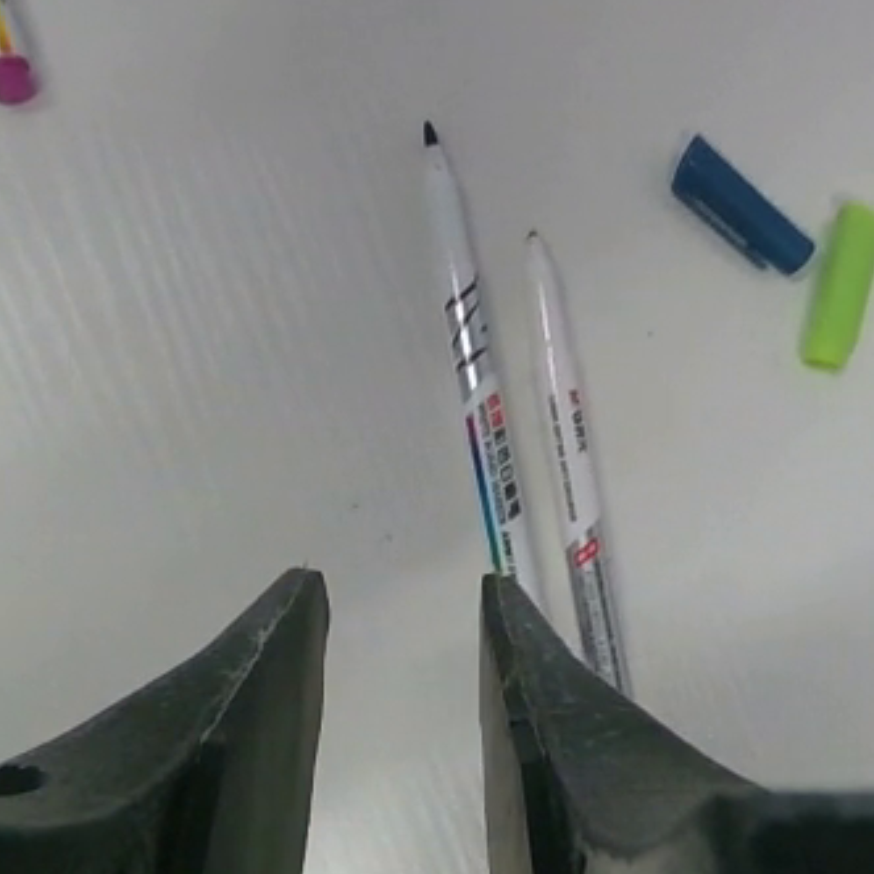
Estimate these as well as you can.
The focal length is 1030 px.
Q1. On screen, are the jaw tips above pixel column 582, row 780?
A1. yes

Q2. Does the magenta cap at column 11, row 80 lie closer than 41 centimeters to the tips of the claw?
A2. yes

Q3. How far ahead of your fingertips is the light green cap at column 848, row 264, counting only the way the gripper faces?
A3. 12.8 centimeters

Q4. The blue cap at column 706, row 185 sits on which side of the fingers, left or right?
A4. right

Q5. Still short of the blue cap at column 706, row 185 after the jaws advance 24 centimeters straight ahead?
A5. no

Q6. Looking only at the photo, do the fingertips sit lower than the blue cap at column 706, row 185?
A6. yes

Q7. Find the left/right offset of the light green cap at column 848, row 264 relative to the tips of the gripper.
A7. right by 9.9 centimeters

